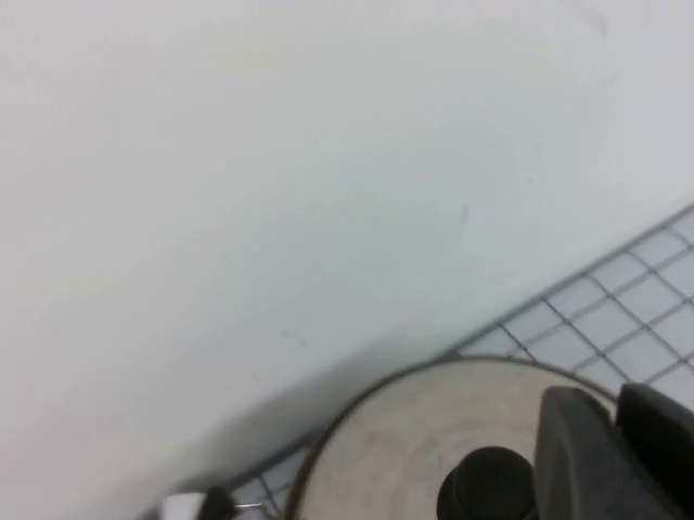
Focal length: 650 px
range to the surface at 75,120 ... 11 inches
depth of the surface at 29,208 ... 12 inches
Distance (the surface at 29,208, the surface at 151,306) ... 4 inches
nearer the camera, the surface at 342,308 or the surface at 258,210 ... the surface at 258,210
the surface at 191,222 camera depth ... 14 inches
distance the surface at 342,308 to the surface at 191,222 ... 6 inches
